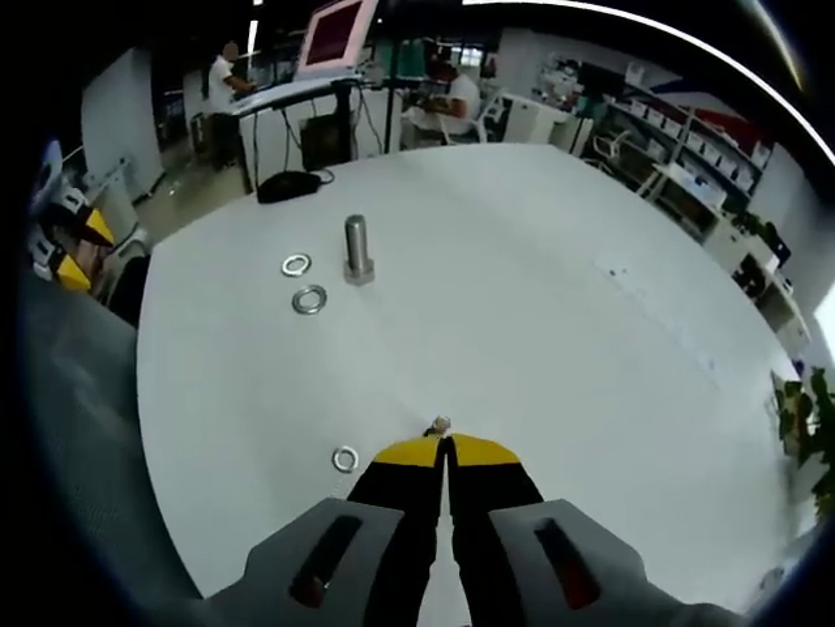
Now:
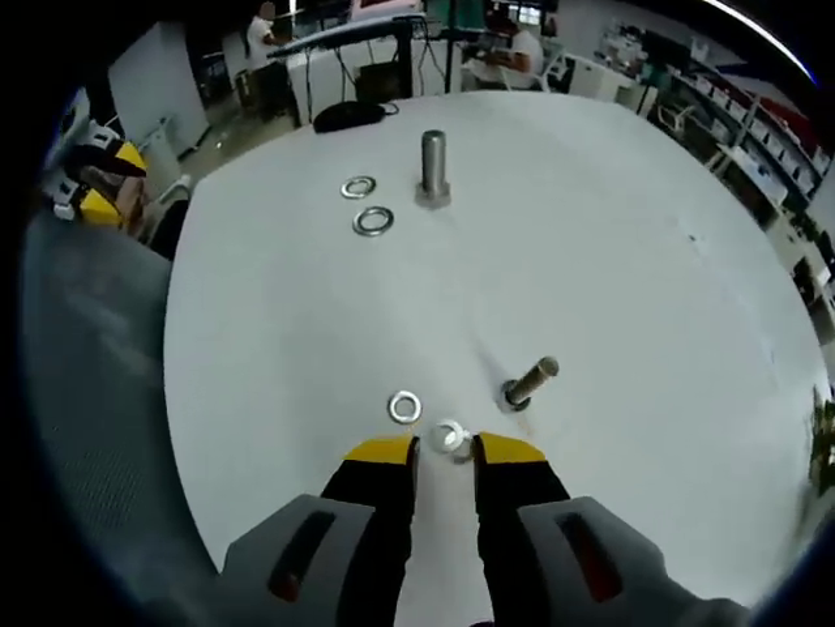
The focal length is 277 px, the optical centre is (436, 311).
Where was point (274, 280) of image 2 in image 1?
[230, 354]
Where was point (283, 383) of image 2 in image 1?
[246, 444]
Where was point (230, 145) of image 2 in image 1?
[183, 194]
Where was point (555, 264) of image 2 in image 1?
[468, 327]
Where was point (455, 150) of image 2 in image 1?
[382, 222]
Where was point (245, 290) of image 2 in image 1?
[206, 362]
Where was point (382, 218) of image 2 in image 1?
[317, 297]
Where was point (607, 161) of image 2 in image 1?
[528, 212]
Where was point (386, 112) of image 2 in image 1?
[322, 181]
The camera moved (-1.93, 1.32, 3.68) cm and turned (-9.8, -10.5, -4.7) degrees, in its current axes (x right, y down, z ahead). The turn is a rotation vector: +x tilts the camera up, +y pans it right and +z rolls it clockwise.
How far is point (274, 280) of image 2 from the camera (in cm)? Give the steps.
In image 1: (230, 354)
Lens distortion: too large to triangulate
Estimated depth ~ 19.2 cm
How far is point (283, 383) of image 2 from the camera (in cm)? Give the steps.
In image 1: (246, 444)
Lens distortion: too large to triangulate
Estimated depth ~ 15.3 cm
